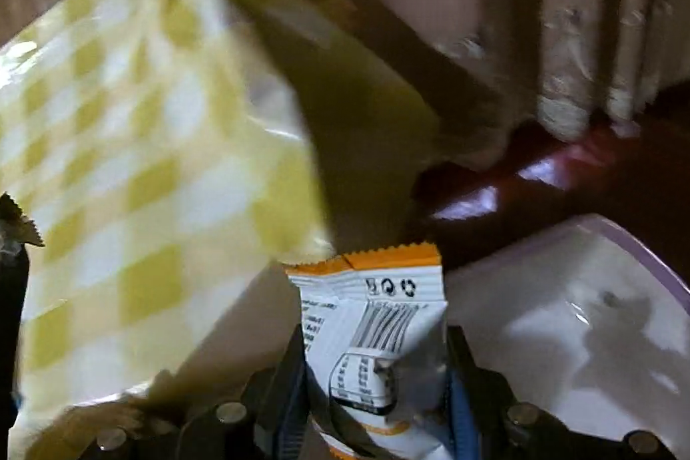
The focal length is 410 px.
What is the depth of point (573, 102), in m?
0.865
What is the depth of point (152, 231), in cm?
27.8
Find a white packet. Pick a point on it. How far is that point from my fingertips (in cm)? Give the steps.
Where the fingertips would meet: at (382, 347), depth ≈ 12.9 cm
White packet: at (374, 309), depth ≈ 9.8 cm
Ahead = object depth − fingertip depth = 9.8 − 12.9 = -3.1 cm
Right of the fingertips ≈ -0.2 cm
Down from the fingertips ≈ -1.8 cm
Total distance = √(ahead² + right² + down²) = √((-3.1)² + (-0.2)² + (-1.8)²) = 3.6 cm
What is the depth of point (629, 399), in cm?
26.0
